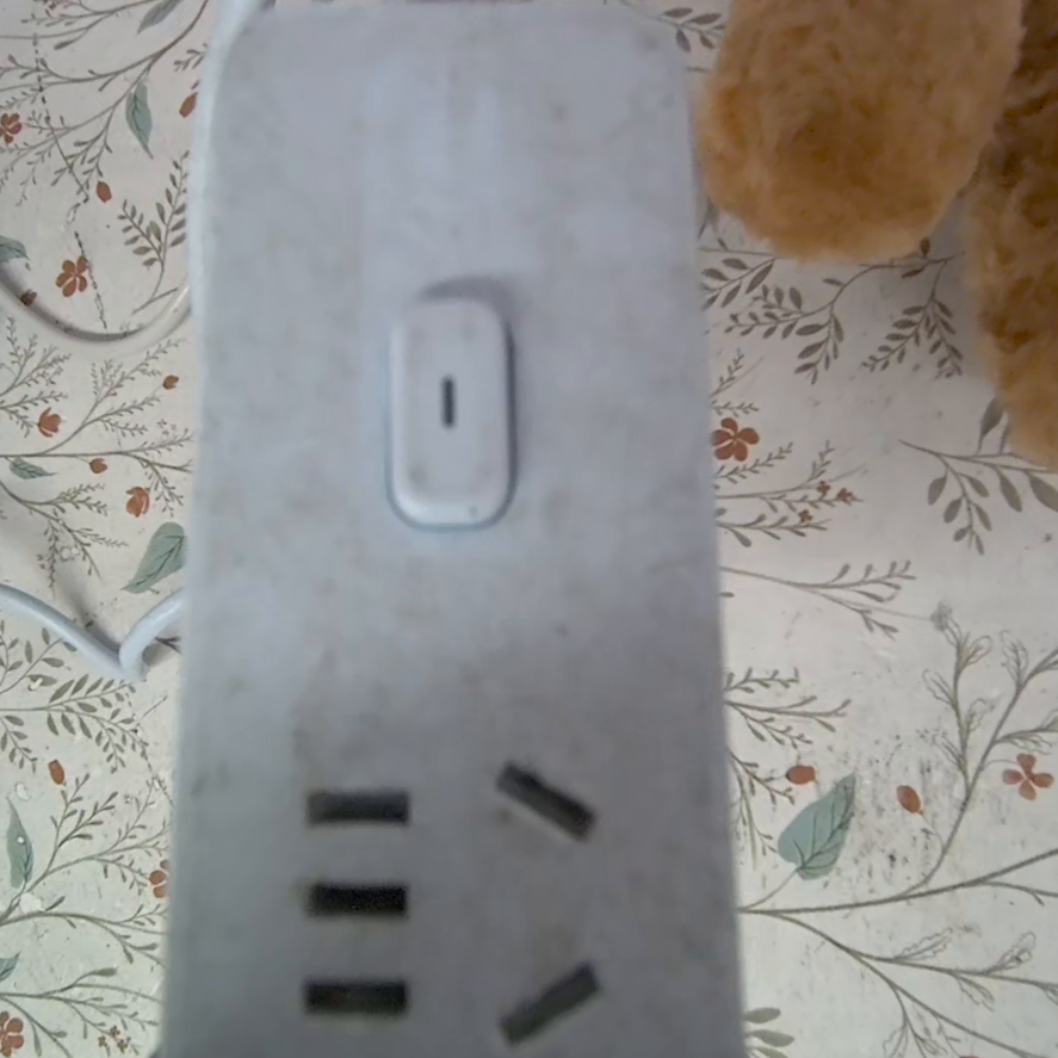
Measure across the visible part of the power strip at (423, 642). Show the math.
Real size ~ 4.2 cm
Endpoints: (189, 642), (718, 642)
Size in pixels = 718 - 189 = 529 px
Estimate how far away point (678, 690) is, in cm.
6.3
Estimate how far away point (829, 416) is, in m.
0.26
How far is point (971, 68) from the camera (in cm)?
15.2
